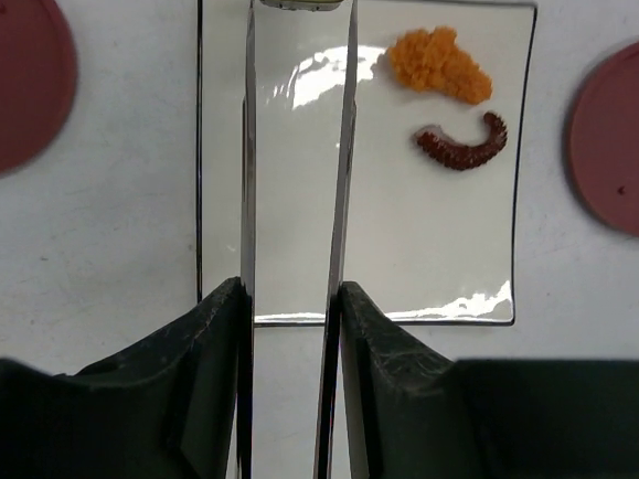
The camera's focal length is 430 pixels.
the spot at pixel (472, 20) depth estimate - 0.282 metres.
camera-nearest of the spot at pixel (568, 86) and the spot at pixel (223, 465) - The spot at pixel (223, 465).
3D distance between the spot at pixel (61, 113) and the spot at pixel (568, 86) - 0.347 metres.
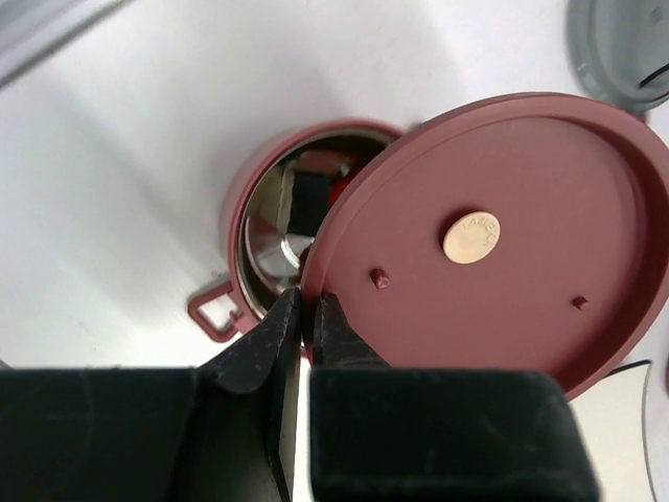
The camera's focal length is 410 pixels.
the spot at pixel (592, 77) depth estimate - 0.330 metres.
3D distance between the spot at pixel (390, 429) and the spot at pixel (314, 188) - 0.222 metres.
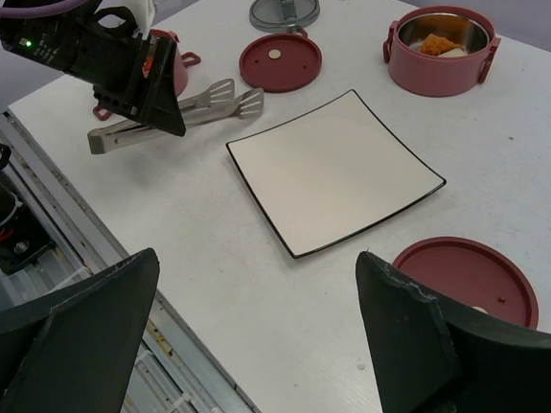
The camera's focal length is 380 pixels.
the spot at pixel (15, 274) depth estimate - 0.479 metres.
3D distance between the spot at pixel (131, 105) and the spot at pixel (19, 372) - 0.400 metres.
